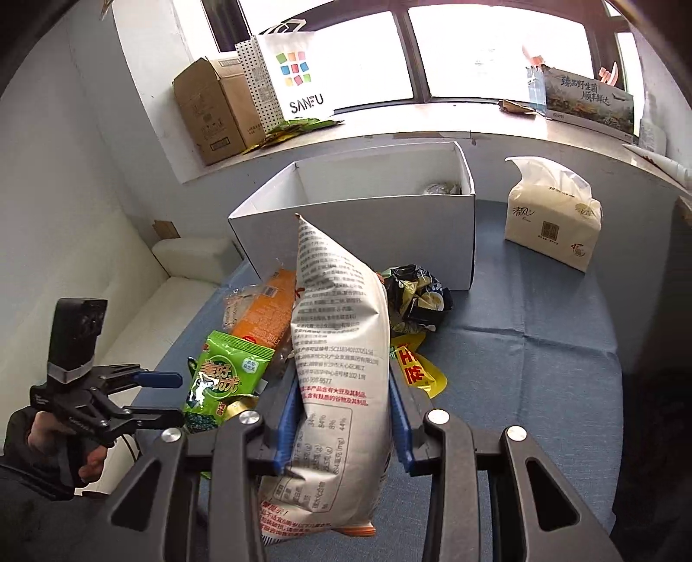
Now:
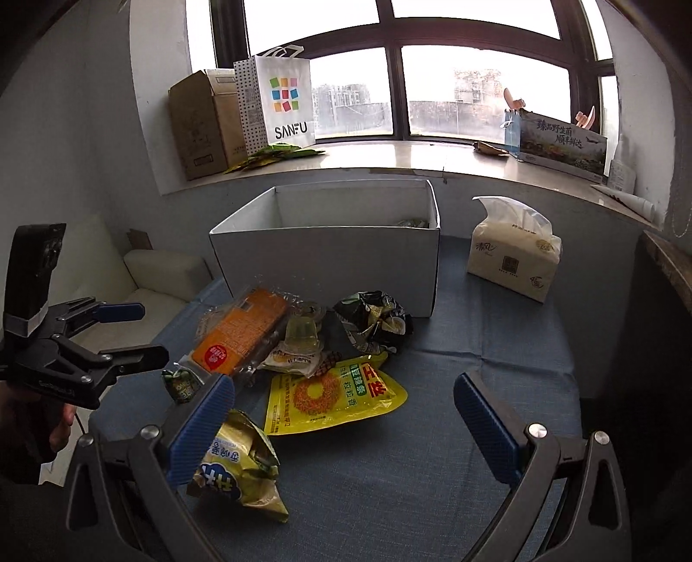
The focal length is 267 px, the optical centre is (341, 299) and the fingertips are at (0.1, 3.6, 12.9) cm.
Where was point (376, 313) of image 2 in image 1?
[410, 289]
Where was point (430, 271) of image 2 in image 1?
[467, 240]
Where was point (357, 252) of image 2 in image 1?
[387, 223]
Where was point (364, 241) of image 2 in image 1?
[394, 211]
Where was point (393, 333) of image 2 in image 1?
[431, 310]
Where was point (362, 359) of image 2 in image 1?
[398, 341]
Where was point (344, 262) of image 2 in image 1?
[374, 235]
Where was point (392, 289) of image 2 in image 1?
[427, 262]
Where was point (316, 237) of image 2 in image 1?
[342, 211]
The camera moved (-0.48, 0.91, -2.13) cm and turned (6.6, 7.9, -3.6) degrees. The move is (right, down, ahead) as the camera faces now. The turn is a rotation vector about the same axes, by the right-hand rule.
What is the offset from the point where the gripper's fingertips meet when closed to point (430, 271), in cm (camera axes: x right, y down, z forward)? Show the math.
In image 1: (467, 240)
Lens distortion: too large to triangulate
Depth by eye ~ 27.6 cm
Right of the camera ~ 9.7 cm
Down from the camera ~ -3.0 cm
From the fingertips = (right, down, depth) - fingertips = (9.7, -3.0, 27.6) - (0.1, 3.6, 12.9) = (9.6, -6.6, 14.7) cm
Is that point where the fingertips would close? no
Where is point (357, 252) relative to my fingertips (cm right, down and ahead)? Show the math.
In image 1: (387, 223)
Lens distortion: small
Without the rotation = (387, 223) rotated by (-6.6, -7.9, 3.6) degrees = (353, 258)
Parallax in y = 258 - 252 = 6 px, too small to triangulate
Depth by eye ~ 28.4 cm
Right of the camera = (x - centre x) * depth / focal length = (357 - 341) * 28.4 / 267 = 1.7 cm
Down from the camera = (y - centre y) * depth / focal length = (252 - 299) * 28.4 / 267 = -5.0 cm
From the fingertips = (right, down, depth) - fingertips = (1.7, -5.0, 28.4) - (0.1, 3.6, 12.9) = (1.6, -8.6, 15.5) cm
Is that point where the fingertips would close? no
